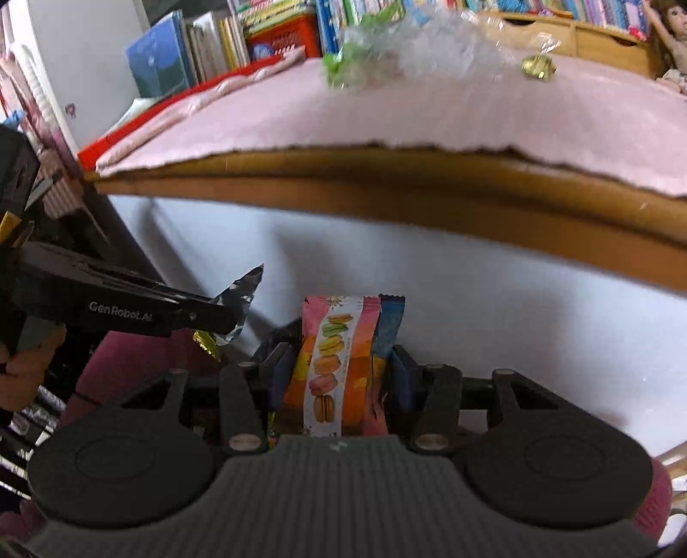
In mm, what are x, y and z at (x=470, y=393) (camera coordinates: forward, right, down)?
(82, 37, 34)

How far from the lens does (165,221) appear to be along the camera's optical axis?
53.0 cm

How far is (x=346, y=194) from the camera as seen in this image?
231 millimetres

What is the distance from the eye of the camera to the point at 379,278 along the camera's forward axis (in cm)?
32.3

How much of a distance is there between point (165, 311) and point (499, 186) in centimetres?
18.2

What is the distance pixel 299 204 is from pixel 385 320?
0.577 ft

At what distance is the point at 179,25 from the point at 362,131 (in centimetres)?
69.4

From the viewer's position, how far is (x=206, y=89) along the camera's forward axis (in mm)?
545

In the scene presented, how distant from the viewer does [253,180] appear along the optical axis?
279 millimetres

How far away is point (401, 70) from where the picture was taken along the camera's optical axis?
258mm

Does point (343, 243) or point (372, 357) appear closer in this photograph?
point (372, 357)

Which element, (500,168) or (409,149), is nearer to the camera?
(500,168)

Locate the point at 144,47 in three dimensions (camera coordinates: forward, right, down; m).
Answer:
(0.522, -0.483, -0.563)

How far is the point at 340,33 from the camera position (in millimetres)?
641

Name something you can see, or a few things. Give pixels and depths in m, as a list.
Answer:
- macaron packet [339, 365]: 0.115 m
- green wrapper [348, 65]: 0.270 m

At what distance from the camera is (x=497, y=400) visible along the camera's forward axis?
71 millimetres

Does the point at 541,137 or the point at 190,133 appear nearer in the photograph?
the point at 541,137

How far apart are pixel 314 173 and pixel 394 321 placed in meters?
0.137
